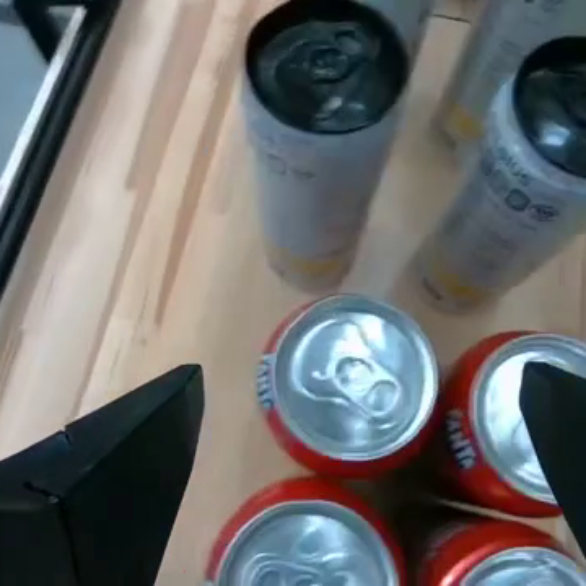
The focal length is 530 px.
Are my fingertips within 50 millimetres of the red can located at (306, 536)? No.
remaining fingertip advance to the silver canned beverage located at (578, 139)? It's 3.0 inches.
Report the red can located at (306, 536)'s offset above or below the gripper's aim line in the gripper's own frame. Go 2.6 inches down.
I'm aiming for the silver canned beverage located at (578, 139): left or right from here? Should be right.
